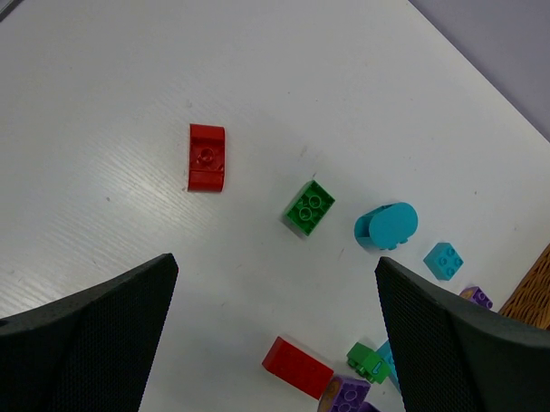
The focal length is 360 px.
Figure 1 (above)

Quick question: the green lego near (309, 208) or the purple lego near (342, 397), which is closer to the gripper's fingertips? The green lego.
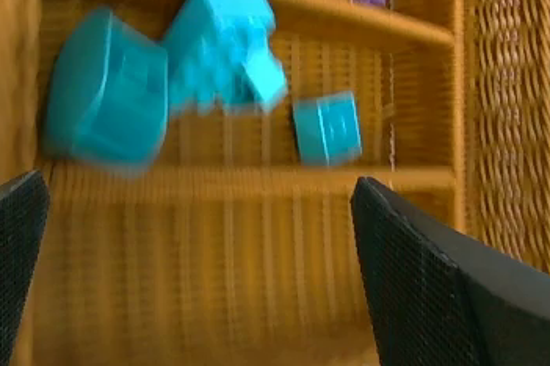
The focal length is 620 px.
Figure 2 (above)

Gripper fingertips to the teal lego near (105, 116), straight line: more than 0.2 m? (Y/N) N.
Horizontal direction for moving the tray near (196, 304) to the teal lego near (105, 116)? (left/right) Left.
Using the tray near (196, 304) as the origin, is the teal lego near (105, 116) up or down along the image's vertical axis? Up.
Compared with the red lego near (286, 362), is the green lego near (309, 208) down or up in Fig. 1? Up.
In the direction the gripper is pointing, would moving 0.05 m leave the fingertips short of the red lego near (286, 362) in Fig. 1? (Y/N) N.
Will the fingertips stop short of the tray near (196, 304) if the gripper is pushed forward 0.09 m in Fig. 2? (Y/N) N.
